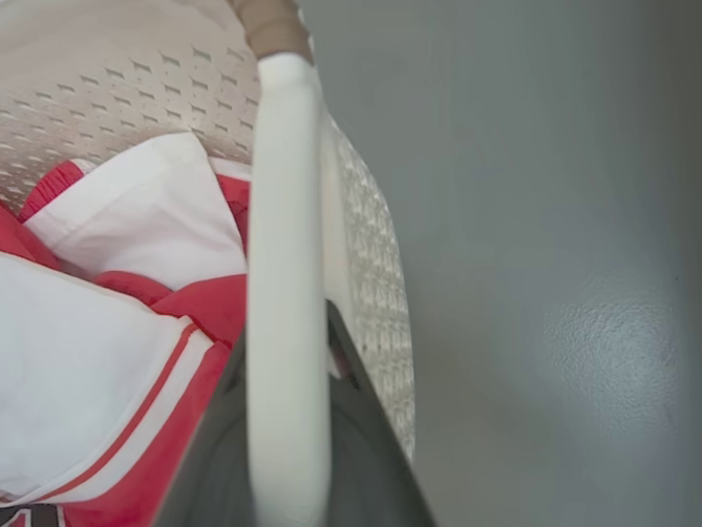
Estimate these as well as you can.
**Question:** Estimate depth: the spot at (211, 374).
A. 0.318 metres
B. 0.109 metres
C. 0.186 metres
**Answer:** C.

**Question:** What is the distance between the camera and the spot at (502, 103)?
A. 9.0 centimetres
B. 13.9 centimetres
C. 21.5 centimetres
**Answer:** C.

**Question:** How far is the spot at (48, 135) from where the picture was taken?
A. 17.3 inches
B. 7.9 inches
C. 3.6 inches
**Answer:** B.

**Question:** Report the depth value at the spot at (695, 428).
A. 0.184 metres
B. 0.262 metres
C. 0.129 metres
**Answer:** A.

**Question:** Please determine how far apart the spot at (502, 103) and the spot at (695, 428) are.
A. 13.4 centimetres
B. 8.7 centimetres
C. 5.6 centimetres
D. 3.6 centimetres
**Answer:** A.

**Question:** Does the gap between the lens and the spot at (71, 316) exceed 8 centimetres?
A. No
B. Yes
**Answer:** B.

